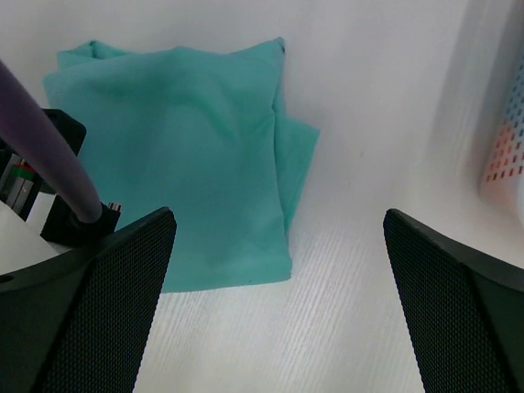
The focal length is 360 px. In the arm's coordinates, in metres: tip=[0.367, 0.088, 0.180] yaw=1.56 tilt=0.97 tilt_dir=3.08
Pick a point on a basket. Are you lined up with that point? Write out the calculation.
Basket: at (517, 187)
Going straight down, the gripper lands at: (268, 212)
Error right in the picture ≈ 0.154 m
Error up in the picture ≈ 0.017 m
Picture right, in the arm's axes = (cos(yaw), sin(yaw)) = (cos(1.56), sin(1.56)) = (0.011, 1.000)
Picture up, in the arm's axes = (-sin(yaw), cos(yaw)) = (-1.000, 0.011)
Move = error right * picture right + error up * picture up = 0.154 * (0.011, 1.000) + 0.017 * (-1.000, 0.011) = (-0.015, 0.154) m
Goal = tip + move = (0.367, 0.088) + (-0.015, 0.154) = (0.352, 0.242) m
Distance to move = sqrt((-0.015)^2 + 0.154^2) = 0.155 m
Lined up (within 0.02 m)? 0.155 >= 0.02, so no
